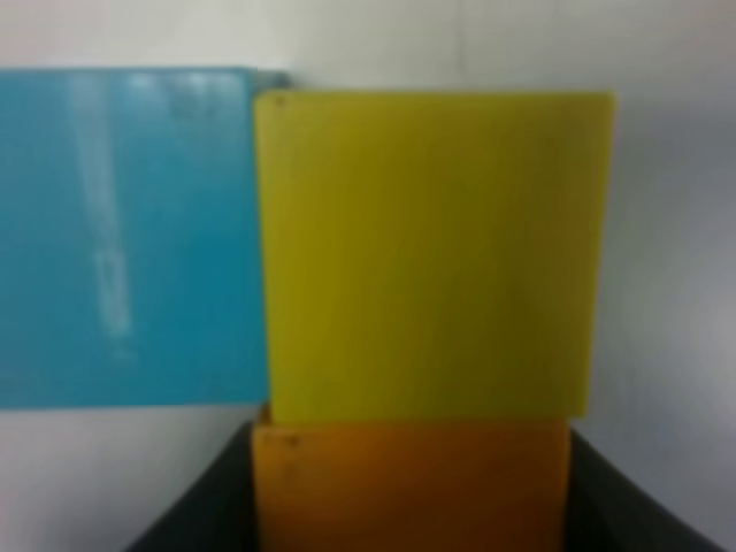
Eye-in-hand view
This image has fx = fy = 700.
the yellow cube at column 431, row 253 depth (from camera) = 9.2 centimeters
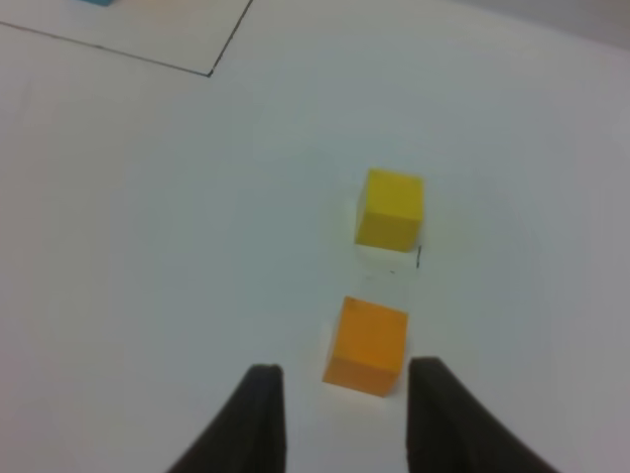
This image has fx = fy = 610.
the orange cube at column 367, row 344 depth (from camera) = 35.5 centimeters
